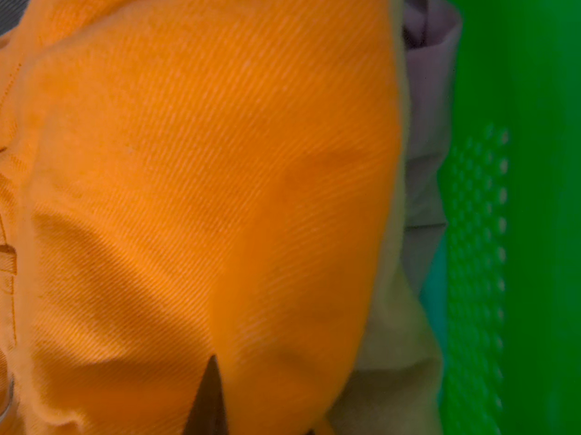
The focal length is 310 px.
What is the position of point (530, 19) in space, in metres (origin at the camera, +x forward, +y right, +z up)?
(0.077, 0.055, 0.043)

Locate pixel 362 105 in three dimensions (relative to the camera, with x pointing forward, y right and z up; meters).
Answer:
(0.063, 0.014, 0.021)

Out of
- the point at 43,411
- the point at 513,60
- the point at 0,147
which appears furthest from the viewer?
the point at 0,147

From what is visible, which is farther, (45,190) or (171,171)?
(45,190)

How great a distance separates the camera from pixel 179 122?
70 mm

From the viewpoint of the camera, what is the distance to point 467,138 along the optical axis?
4.24 inches

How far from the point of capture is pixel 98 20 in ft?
0.254

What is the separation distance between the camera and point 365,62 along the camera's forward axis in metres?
0.061

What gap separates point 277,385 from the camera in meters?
0.067

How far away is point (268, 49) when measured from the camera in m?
0.060

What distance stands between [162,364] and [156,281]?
26 millimetres

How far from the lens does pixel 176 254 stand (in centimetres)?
8.7

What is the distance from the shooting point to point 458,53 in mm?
94

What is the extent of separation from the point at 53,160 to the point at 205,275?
6.5 cm

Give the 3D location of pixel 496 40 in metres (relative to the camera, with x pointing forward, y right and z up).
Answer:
(0.085, 0.052, 0.043)

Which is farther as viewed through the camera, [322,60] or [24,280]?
[24,280]

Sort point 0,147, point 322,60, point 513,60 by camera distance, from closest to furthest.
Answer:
1. point 322,60
2. point 513,60
3. point 0,147

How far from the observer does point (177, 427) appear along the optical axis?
0.315ft

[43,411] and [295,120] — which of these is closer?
[295,120]

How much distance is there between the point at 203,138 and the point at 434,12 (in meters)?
0.071

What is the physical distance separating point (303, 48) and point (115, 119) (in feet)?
0.169

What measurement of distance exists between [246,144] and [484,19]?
70 millimetres

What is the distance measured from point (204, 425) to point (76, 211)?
0.245 ft
